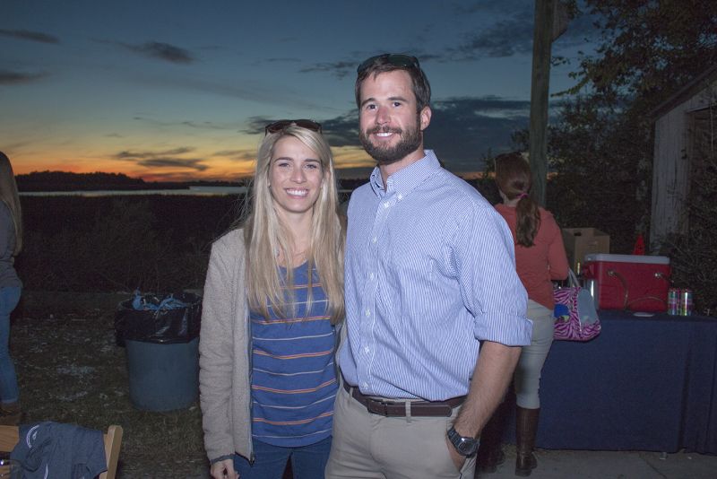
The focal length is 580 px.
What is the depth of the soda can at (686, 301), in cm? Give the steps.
Edge pixels: (686, 289), (686, 316)
Actual size ≈ 20.7 cm
Size in the image = 316 − 289 = 27 px
Distance from the camera = focal length × actual size ÷ size in the image = 580 × 20.7 ÷ 27 = 444.7 cm
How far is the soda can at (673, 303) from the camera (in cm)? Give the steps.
Edge pixels: (673, 287), (673, 315)
Actual size ≈ 21.2 cm
Size in the image = 315 − 287 = 28 px
Distance from the camera = focal length × actual size ÷ size in the image = 580 × 21.2 ÷ 28 = 439.1 cm
